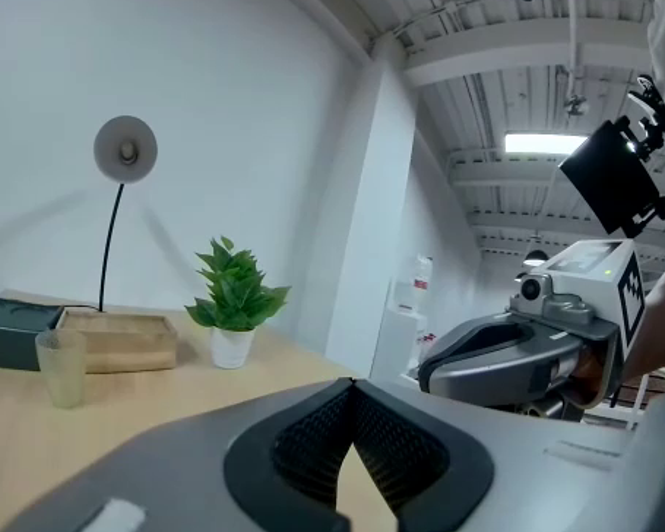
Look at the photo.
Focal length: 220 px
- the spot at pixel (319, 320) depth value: 1088 millimeters
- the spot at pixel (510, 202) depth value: 3062 millimeters
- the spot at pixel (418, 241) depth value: 2167 millimeters
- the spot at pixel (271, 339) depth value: 700 millimeters
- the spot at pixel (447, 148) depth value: 2386 millimeters
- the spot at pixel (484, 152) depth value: 2206 millimeters
